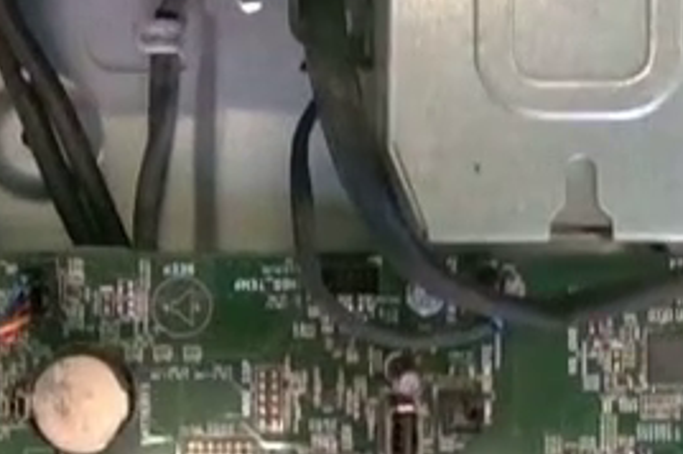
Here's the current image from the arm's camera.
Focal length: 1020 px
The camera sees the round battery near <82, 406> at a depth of 20.4 cm.
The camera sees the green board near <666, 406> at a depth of 21.0 cm.
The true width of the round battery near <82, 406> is 2.0 cm.
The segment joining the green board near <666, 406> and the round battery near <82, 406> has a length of 12.0 cm.
